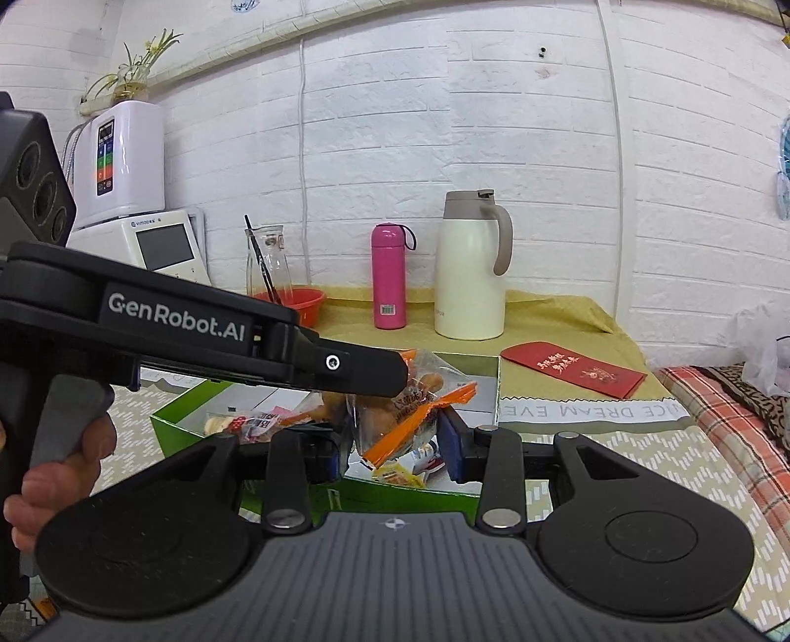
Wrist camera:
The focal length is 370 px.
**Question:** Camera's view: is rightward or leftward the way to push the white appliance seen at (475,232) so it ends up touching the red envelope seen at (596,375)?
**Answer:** rightward

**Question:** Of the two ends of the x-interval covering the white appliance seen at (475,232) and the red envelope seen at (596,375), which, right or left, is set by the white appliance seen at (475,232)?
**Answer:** left

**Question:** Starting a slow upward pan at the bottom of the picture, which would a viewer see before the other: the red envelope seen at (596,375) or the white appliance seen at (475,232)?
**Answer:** the red envelope

